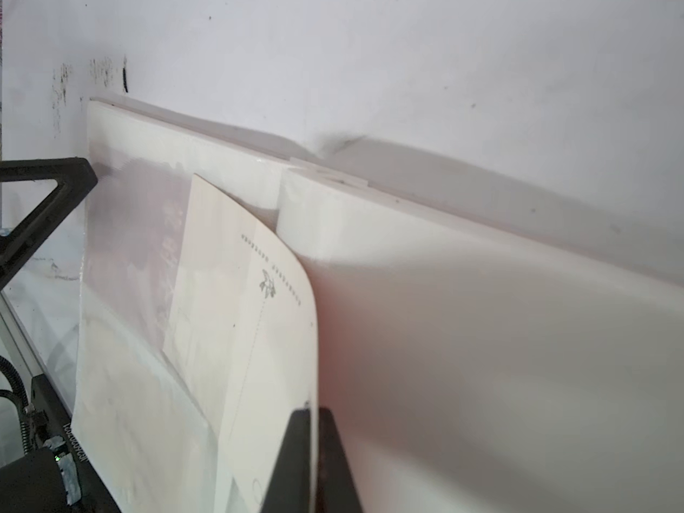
The range from the camera to the spot at (x=642, y=173) is eight centimetres.
The spot at (x=392, y=32) has a depth from the camera of eleven centimetres.
A string stretched from the spot at (x=162, y=389) to the spot at (x=392, y=32) would measure nineteen centimetres.
Relative to the camera, the spot at (x=164, y=168) is deeper than the spot at (x=277, y=10) by four centimetres.
